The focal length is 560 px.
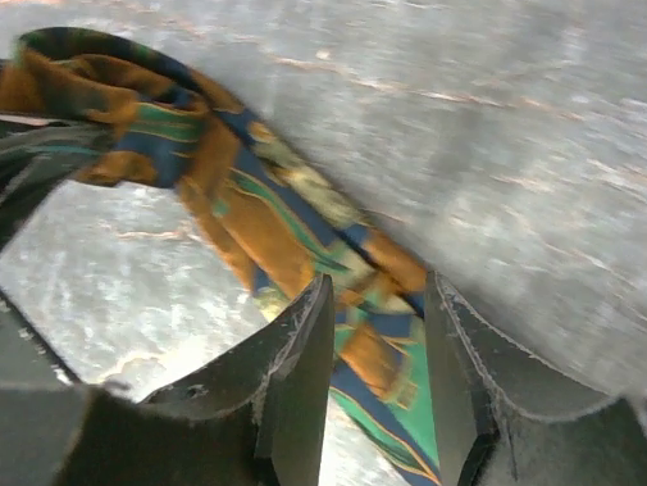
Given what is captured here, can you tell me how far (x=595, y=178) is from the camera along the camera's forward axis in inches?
6.72

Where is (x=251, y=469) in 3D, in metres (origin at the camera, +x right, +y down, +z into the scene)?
(-0.008, 0.026, 0.064)

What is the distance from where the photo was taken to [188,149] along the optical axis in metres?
0.241

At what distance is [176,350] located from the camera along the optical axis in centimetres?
27.6

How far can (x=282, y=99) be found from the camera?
0.236 metres

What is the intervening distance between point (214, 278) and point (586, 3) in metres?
0.188

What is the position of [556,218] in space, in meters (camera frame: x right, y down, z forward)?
(0.078, -0.008, 0.178)

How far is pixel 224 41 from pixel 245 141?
0.052 metres

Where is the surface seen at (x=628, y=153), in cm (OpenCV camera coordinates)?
(9.7, -2.8, 16.5)

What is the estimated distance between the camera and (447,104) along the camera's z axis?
197 mm

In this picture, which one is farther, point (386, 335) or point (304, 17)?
point (304, 17)

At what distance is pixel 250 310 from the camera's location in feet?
0.820

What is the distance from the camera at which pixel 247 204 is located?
235 mm

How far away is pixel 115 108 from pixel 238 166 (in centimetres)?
5.3

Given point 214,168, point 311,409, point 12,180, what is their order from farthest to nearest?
point 214,168 > point 12,180 > point 311,409

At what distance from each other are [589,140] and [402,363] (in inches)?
3.90

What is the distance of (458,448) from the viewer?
0.300 ft

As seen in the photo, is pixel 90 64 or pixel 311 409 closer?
pixel 311 409

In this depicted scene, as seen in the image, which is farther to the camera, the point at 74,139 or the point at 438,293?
the point at 74,139

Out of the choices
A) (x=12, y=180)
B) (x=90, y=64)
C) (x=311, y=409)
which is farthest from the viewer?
(x=90, y=64)

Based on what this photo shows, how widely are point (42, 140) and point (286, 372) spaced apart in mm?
136

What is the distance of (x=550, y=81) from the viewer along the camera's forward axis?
0.581 ft

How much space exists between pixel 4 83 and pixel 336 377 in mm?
150
